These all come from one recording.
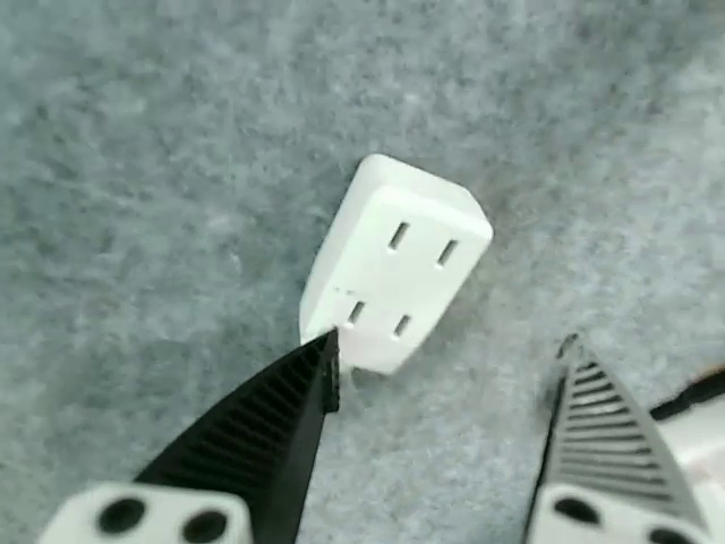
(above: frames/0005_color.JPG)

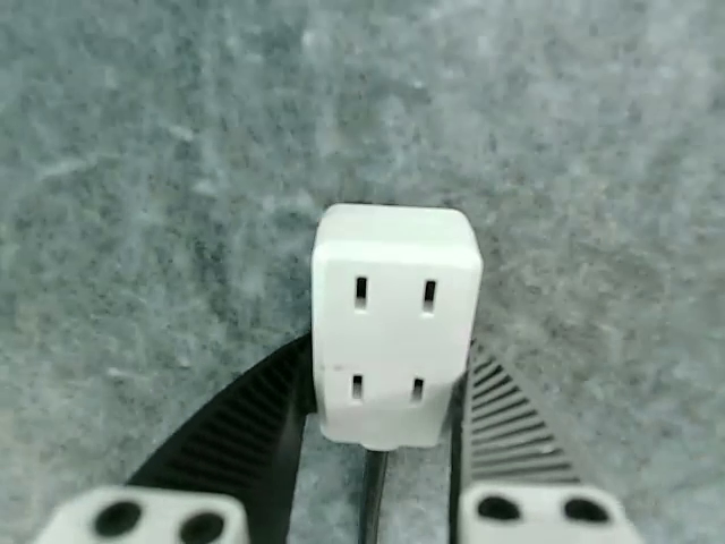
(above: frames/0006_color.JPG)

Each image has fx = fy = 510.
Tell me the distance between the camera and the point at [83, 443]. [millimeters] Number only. 136
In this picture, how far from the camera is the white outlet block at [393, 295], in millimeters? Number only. 91
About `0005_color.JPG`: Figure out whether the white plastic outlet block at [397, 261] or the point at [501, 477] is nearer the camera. white plastic outlet block at [397, 261]
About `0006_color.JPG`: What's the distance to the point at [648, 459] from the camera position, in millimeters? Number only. 124
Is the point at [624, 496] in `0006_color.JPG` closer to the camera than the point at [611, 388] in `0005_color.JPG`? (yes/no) No.
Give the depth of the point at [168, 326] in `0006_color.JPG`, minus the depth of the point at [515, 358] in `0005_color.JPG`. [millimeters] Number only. -37
